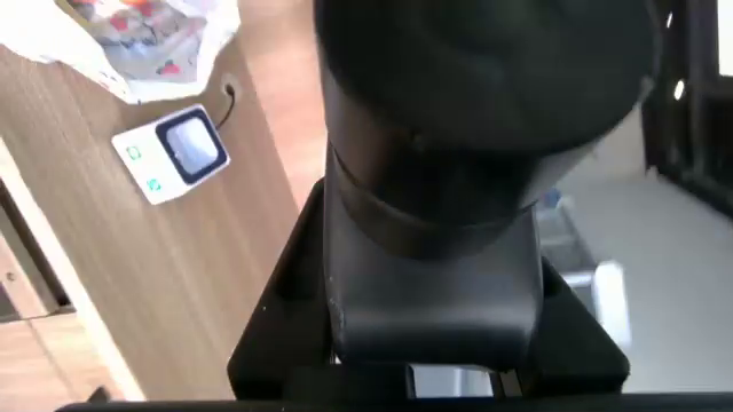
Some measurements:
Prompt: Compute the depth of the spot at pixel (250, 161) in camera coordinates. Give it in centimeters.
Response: 74.0 cm

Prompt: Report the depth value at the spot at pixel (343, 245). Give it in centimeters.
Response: 7.1 cm

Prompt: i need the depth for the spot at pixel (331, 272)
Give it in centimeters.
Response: 7.1 cm

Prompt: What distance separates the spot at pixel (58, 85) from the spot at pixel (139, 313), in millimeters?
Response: 279 mm

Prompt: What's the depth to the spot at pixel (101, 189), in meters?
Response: 0.439 m

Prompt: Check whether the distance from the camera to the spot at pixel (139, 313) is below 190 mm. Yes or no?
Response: no

